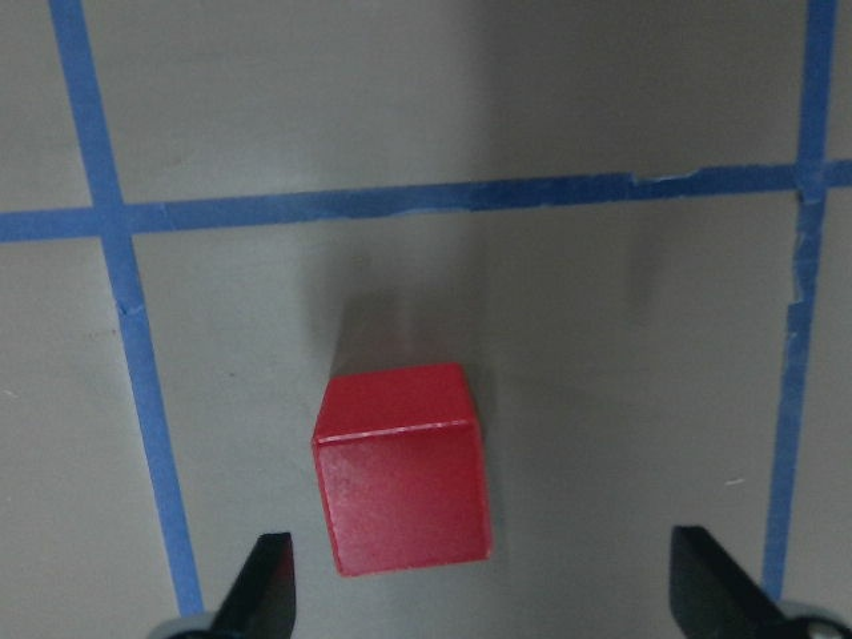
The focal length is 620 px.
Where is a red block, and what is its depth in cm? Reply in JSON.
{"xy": [397, 439], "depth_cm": 17.6}
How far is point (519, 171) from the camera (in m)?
0.207
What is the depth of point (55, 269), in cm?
21.0
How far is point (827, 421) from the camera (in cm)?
24.1
